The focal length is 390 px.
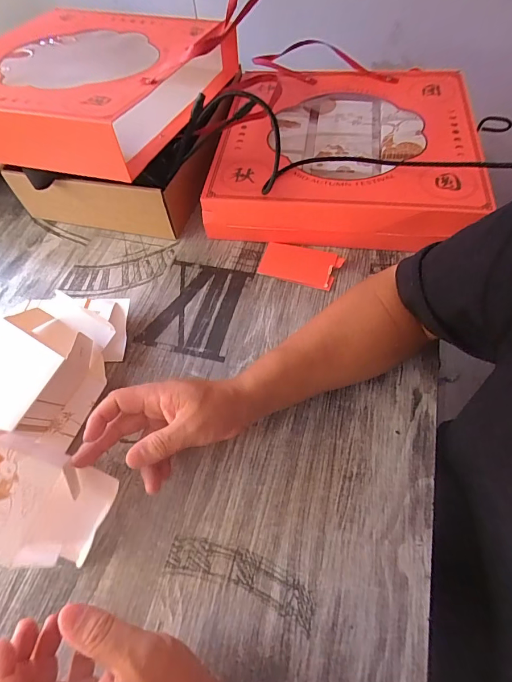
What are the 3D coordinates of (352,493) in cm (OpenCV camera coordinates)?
(9.4, 14.8, 37.5)

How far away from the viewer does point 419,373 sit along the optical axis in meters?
0.437

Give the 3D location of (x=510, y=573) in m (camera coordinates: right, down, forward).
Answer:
(0.218, 0.200, 0.331)

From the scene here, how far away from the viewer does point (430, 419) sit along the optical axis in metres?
0.408

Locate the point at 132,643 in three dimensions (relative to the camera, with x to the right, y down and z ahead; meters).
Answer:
(-0.078, 0.190, 0.242)

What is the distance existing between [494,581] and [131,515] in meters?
0.341

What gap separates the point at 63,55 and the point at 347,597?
0.745 metres

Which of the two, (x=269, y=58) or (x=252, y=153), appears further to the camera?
(x=269, y=58)

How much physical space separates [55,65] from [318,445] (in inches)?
24.48

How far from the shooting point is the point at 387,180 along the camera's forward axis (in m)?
0.507

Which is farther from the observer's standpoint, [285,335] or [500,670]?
[285,335]

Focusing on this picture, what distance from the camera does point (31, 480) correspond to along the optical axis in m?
0.312

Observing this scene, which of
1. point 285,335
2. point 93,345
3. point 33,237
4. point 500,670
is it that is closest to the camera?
point 500,670

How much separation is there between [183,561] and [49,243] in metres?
0.492

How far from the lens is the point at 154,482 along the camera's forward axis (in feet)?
1.137

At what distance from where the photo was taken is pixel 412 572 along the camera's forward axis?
13.34 inches

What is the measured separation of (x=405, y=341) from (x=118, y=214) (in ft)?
1.420

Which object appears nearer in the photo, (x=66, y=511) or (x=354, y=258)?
(x=66, y=511)

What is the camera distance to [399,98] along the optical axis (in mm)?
617

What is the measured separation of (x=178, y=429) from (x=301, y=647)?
0.206 m

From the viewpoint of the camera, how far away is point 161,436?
1.071 ft

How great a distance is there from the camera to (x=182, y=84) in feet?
2.227

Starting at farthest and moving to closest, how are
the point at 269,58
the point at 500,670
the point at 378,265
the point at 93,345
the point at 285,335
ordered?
the point at 269,58 → the point at 378,265 → the point at 285,335 → the point at 93,345 → the point at 500,670
